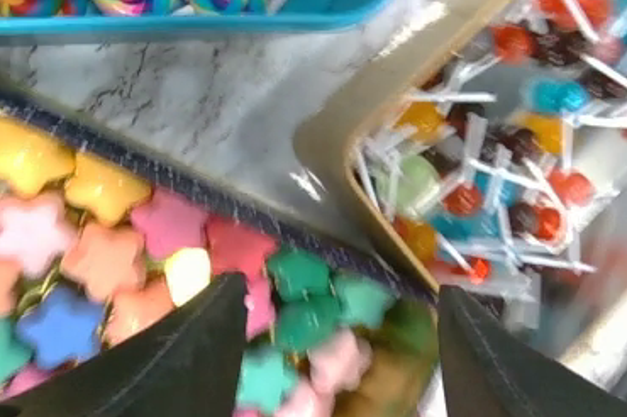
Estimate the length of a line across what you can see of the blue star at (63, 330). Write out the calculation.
Actual size ≈ 2.1 cm
Endpoints: (36, 355), (94, 303)
Apparent size = √((94 − 36)² + (355 − 303)²) = 78 px
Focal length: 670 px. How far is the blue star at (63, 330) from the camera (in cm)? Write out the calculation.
Depth = focal length × actual size ÷ apparent size = 670 × 2.1 ÷ 78 = 18.0 cm
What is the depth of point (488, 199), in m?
0.246
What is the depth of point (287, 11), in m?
0.209
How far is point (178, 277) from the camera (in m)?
0.203
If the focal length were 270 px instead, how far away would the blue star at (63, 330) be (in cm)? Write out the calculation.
Depth = focal length × actual size ÷ apparent size = 270 × 2.1 ÷ 78 = 7.3 cm
